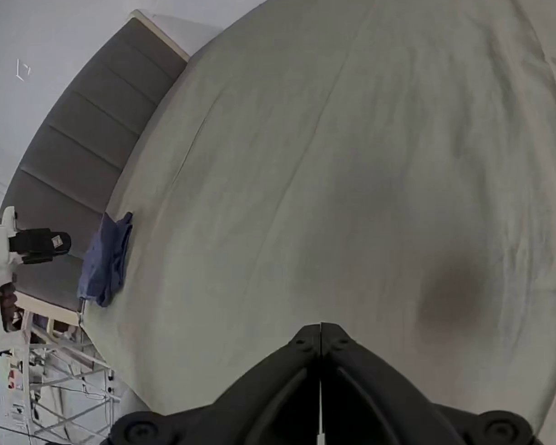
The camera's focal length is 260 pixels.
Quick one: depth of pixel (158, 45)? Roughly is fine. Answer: Looking through the camera, pixel (158, 45) is about 90 cm away.
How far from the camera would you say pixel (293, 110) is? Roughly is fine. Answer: The distance from the camera to pixel (293, 110) is 27 cm.
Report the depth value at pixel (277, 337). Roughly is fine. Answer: The depth of pixel (277, 337) is 17 cm.
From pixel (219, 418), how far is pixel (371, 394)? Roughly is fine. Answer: From pixel (219, 418) to pixel (371, 394) it is 4 cm.
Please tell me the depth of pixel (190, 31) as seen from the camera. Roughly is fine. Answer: Pixel (190, 31) has a depth from the camera of 92 cm.
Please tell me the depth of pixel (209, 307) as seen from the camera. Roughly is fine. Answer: From the lens, pixel (209, 307) is about 23 cm away.
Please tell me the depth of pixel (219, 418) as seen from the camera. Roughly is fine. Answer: Pixel (219, 418) is at a depth of 5 cm.
